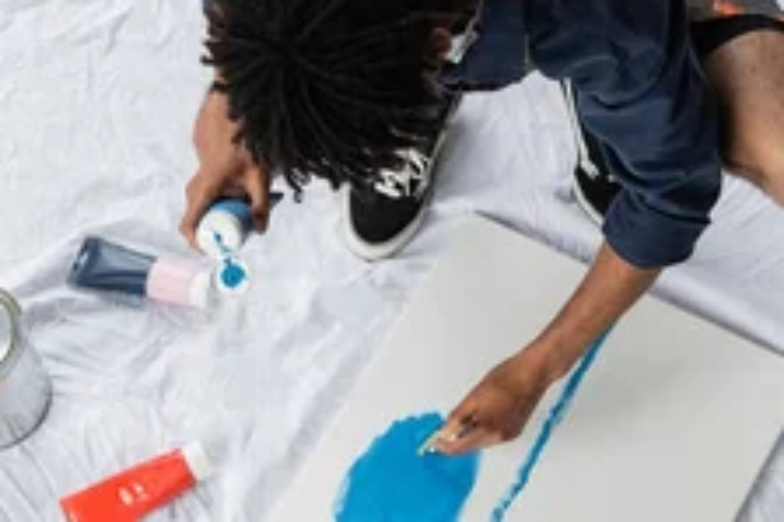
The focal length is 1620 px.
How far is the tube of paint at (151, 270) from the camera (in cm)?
155.7
